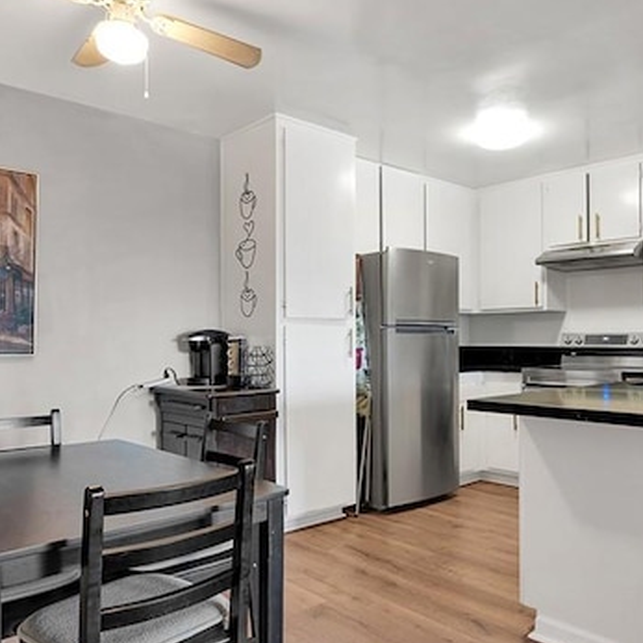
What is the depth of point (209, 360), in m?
3.631
